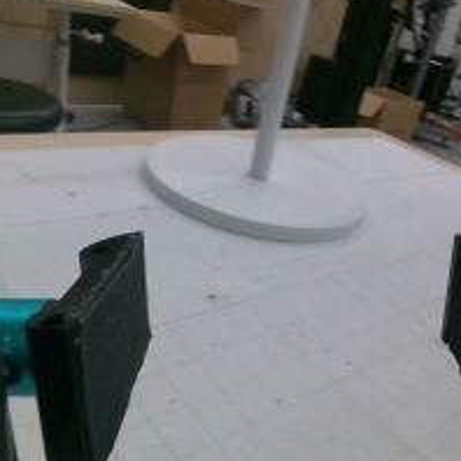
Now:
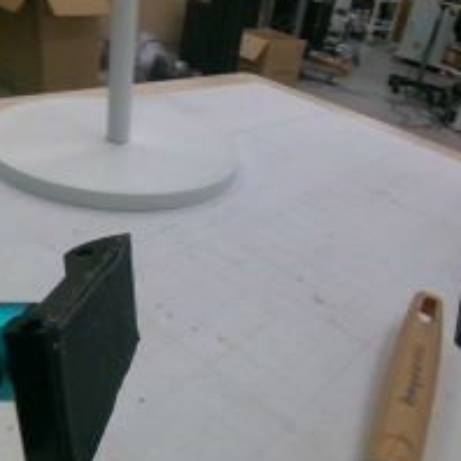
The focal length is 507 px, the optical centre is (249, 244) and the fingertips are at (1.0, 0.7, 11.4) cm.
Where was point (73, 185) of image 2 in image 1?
[221, 210]
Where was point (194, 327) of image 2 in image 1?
[324, 347]
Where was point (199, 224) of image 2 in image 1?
[328, 259]
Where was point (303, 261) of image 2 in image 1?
[425, 307]
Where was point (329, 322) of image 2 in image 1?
[449, 364]
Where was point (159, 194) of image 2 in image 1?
[293, 228]
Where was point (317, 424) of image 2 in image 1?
[438, 453]
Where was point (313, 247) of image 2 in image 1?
[434, 295]
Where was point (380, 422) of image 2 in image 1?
out of view
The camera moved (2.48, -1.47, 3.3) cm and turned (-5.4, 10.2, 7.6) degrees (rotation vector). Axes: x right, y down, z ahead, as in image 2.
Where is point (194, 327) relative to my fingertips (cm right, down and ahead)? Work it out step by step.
Same point in image 1: (324, 347)
Lens distortion: small
Corrected for the turn = (324, 347) rotated by (5.4, -10.2, -7.6) degrees = (242, 293)
Disparity in x = 242 - 194 = 48 px
Pixels from centre = 242 - 249 = -7 px
Depth = (focal length · move right - pixels from centre · move ahead) / disparity = (507 · 2.48 - (-7) · 3.3) / 48 = (1257.36 - (-23.1)) / 48 = 1280.46 / 48 = 26.7 cm
Right of the camera = (x - centre x) · depth / focal length = (194 - 249) · 26.7 / 507 = -2.9 cm
Down from the camera = (y - centre y) · depth / focal length = (327 - 244) · 26.7 / 507 = 4.4 cm
Offset = (right, down, depth) - fingertips = (-2.9, 4.4, 26.7) - (1.0, 0.7, 11.4) = (-3.9, 3.7, 15.3) cm
If I closed now, would that point be between the fingertips? no
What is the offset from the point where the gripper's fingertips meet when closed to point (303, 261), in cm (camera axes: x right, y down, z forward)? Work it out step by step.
Same point in image 1: (425, 307)
Lens distortion: small
Corrected for the turn = (425, 307) rotated by (5.4, -10.2, -7.6) degrees = (332, 240)
Disparity in x = 332 - 303 = 29 px
Pixels from centre = 332 - 249 = 83 px
Depth = (focal length · move right - pixels from centre · move ahead) / disparity = (507 · 2.48 - 83 · 3.3) / 29 = (1257.36 - 273.9) / 29 = 983.46 / 29 = 33.9 cm
Right of the camera = (x - centre x) · depth / focal length = (303 - 249) · 33.9 / 507 = 3.6 cm
Down from the camera = (y - centre y) · depth / focal length = (261 - 244) · 33.9 / 507 = 1.1 cm
Offset = (right, down, depth) - fingertips = (3.6, 1.1, 33.9) - (1.0, 0.7, 11.4) = (2.6, 0.4, 22.5) cm
If I closed now, would that point be between the fingertips? no
